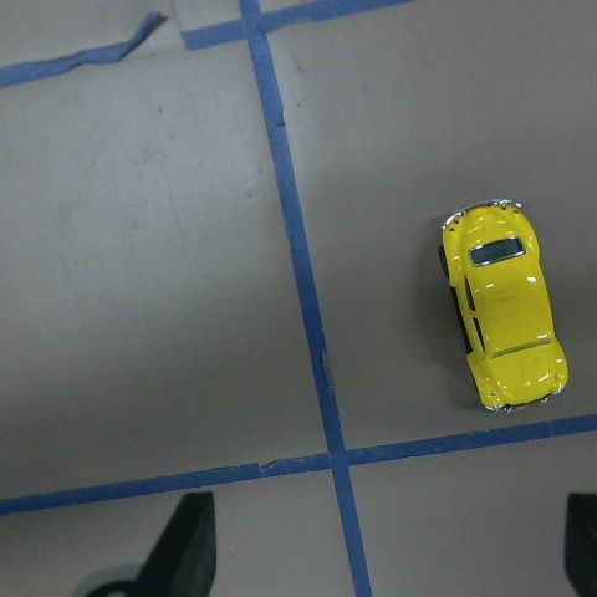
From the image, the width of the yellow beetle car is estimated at forty-four millimetres.
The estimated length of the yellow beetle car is one hundred five millimetres.
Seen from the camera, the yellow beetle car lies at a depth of two hundred seventy-nine millimetres.
